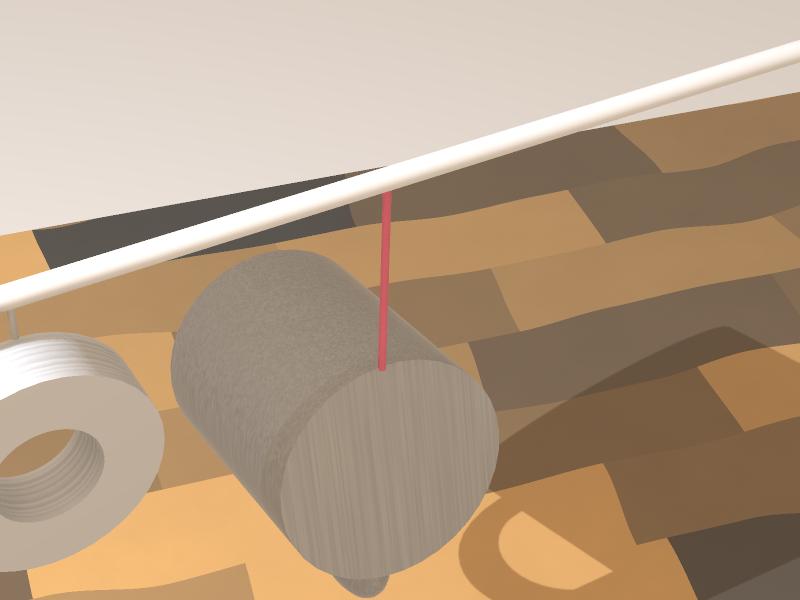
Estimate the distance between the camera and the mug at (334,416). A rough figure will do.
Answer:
The camera is 530 mm from the mug at (334,416).
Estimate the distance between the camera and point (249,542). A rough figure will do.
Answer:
The camera is 699 mm from point (249,542).
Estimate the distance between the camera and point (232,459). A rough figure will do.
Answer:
The camera is 568 mm from point (232,459).
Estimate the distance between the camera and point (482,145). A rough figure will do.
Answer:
The camera is 493 mm from point (482,145).
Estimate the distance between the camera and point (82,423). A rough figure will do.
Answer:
The camera is 455 mm from point (82,423).
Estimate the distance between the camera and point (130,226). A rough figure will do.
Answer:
The camera is 851 mm from point (130,226).
